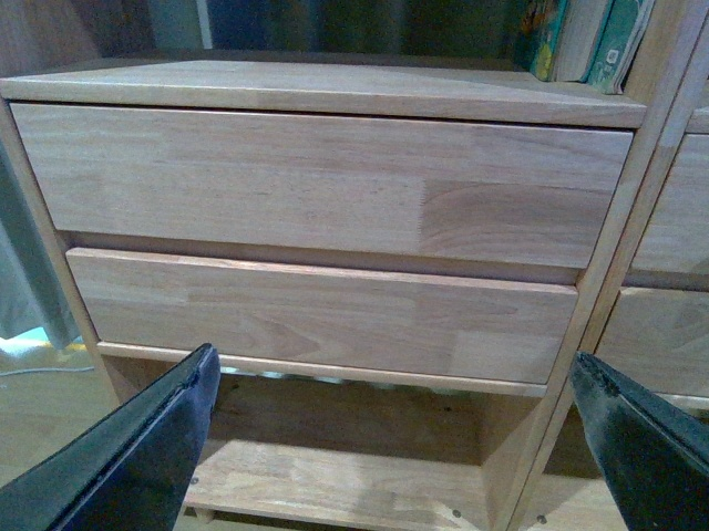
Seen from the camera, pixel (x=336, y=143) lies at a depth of 38.8 cm.
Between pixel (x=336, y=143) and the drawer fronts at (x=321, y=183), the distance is 4.0 cm.
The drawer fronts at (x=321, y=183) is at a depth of 41.0 cm.
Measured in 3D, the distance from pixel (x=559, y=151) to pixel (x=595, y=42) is 13.5 cm.
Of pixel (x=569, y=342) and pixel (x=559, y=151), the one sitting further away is pixel (x=569, y=342).
